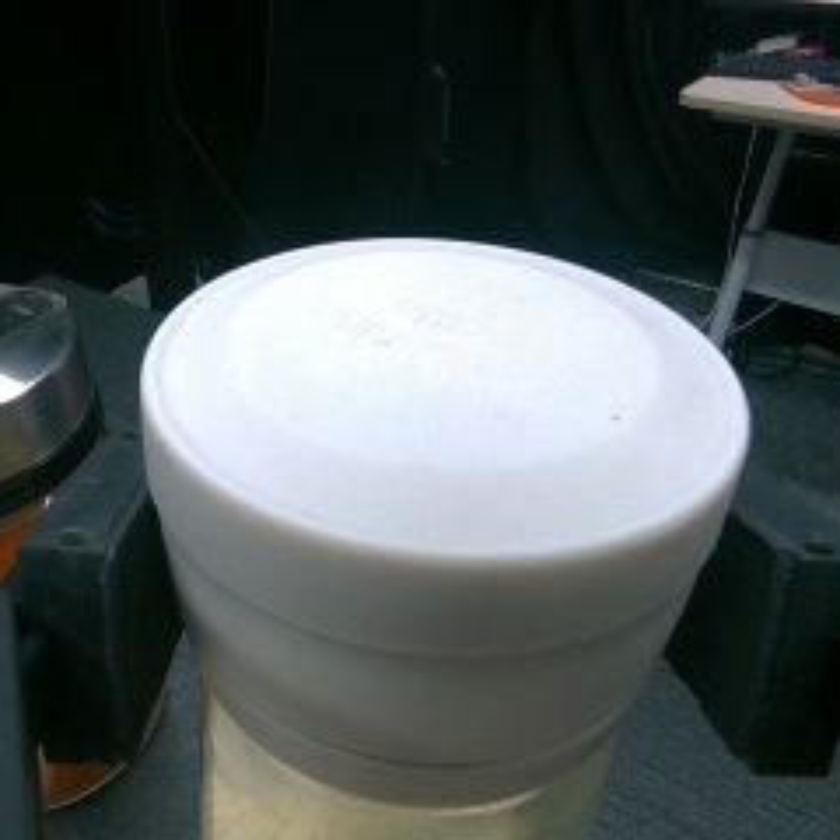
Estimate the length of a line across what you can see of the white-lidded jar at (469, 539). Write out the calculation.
Real span ≈ 4.8 cm
Edge pixels: (169, 539), (715, 539)
Span in pixels = 715 - 169 = 546 px
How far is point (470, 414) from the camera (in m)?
0.07
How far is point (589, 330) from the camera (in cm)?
7.9
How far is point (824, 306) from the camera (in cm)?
182.8
